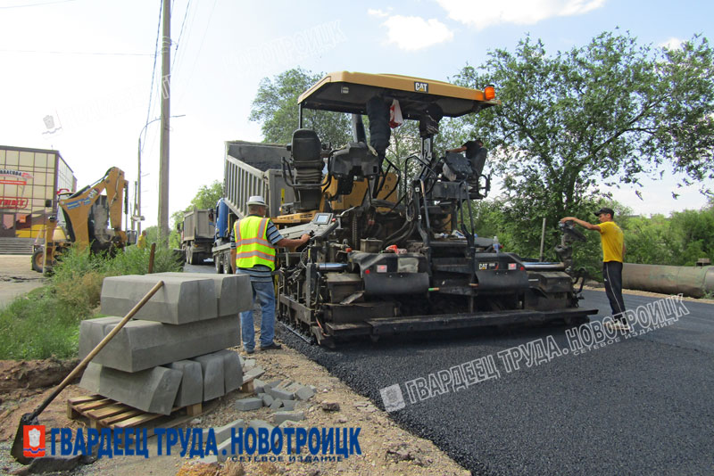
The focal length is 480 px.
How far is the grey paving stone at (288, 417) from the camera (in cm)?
296.9
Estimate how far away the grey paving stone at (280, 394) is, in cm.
332.8
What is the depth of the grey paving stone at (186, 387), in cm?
300.2
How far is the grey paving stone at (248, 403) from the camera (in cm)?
319.1
